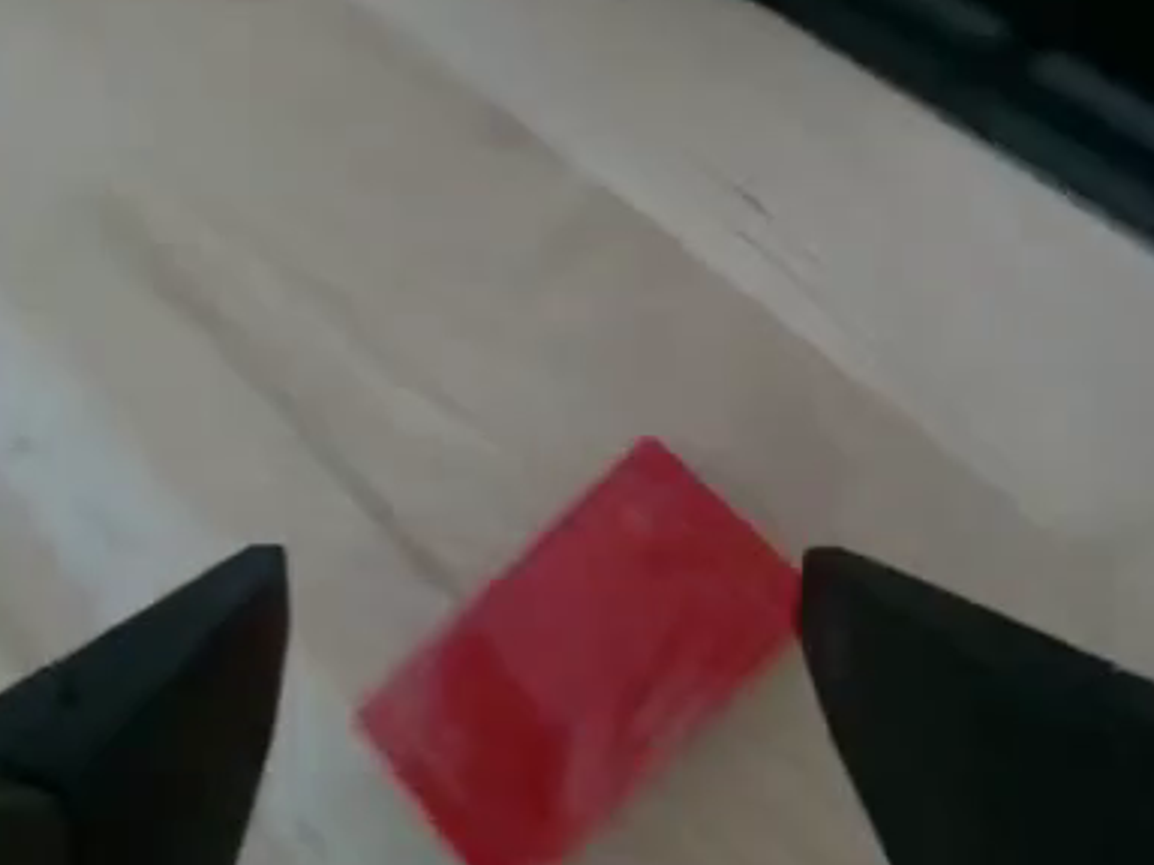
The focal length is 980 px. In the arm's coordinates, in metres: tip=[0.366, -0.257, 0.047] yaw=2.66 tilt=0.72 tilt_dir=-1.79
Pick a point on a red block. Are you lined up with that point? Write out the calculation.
Red block: pixel (590, 668)
Where the gripper would land, going straight down: (572, 619)
Offset right in the picture: about 0.002 m
Offset up in the picture: about -0.007 m
Picture right, in the arm's axes = (cos(yaw), sin(yaw)) = (cos(2.66), sin(2.66)) = (-0.886, 0.463)
Picture up, in the arm's axes = (-sin(yaw), cos(yaw)) = (-0.463, -0.886)
Move = offset right * picture right + offset up * picture up = 0.002 * (-0.886, 0.463) + (-0.007) * (-0.463, -0.886) = (0.001, 0.007) m
Target = tip + move = (0.366, -0.257) + (0.001, 0.007) = (0.367, -0.250) m
Length of the move = sqrt(0.001^2 + 0.007^2) = 0.007 m
Lined up (within 0.02 m)? 0.007 < 0.02, so yes
